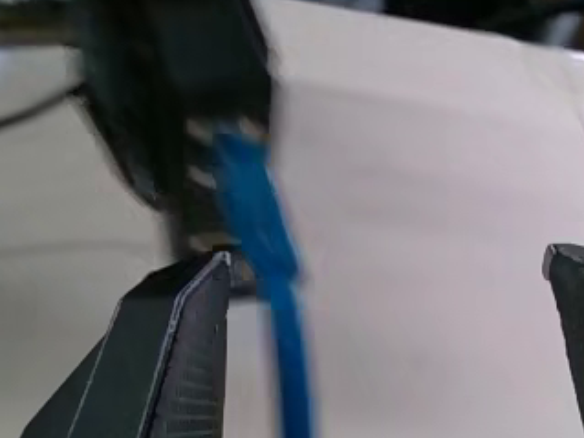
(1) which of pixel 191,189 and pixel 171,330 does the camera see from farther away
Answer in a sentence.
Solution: Pixel 191,189 is the farther one.
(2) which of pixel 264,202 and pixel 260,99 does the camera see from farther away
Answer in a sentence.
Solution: Pixel 260,99 is the farther one.
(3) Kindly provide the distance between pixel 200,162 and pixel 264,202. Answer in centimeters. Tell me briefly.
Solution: Around 2.6 cm.
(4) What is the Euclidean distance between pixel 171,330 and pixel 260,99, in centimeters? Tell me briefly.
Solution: Around 8.9 cm.
